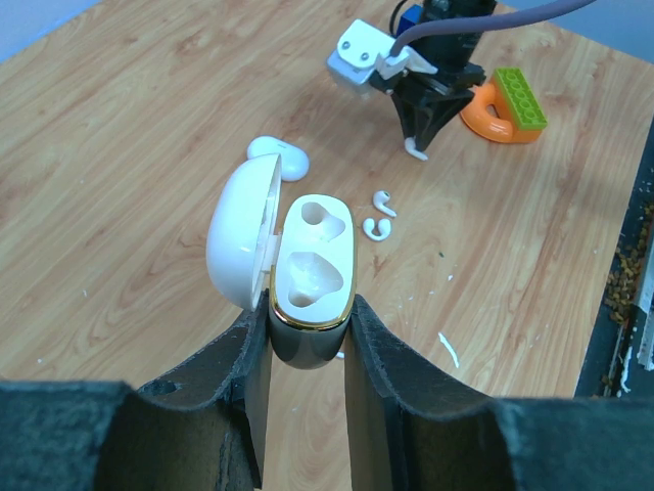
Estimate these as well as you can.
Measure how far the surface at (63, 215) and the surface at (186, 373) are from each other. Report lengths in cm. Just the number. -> 41.1
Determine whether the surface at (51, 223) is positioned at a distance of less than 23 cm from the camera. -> no
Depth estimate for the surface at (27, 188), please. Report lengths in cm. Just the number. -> 42.8
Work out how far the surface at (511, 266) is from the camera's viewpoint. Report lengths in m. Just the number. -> 0.444
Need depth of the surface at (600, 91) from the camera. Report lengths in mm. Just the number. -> 597
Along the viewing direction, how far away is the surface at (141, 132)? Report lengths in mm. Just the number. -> 479
